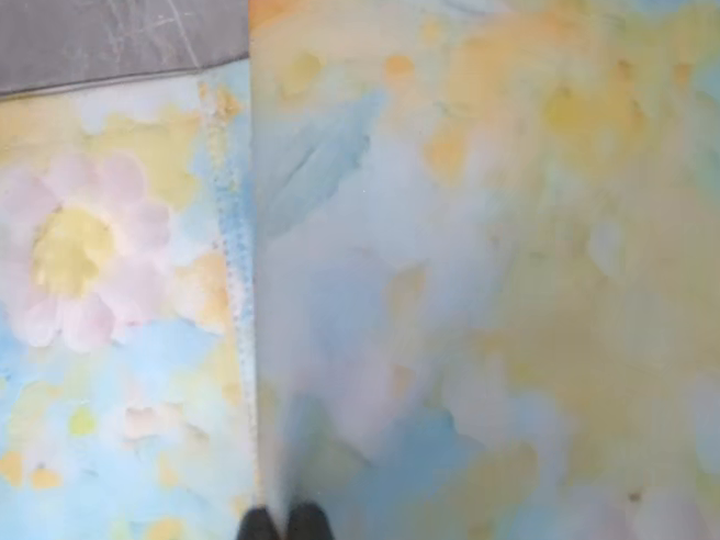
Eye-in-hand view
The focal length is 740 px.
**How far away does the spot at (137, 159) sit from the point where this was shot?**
~193 millimetres

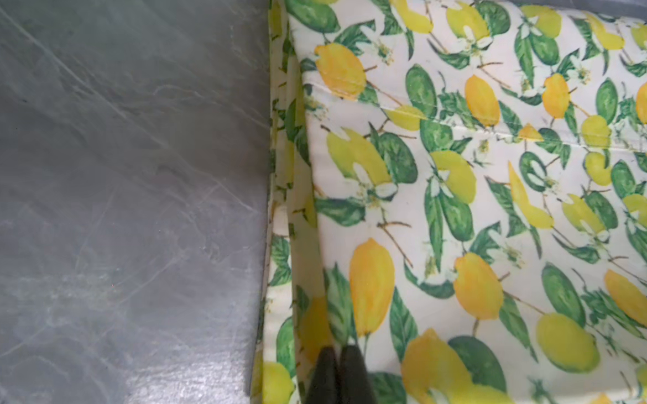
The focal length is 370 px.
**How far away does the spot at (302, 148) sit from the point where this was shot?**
~138 millimetres

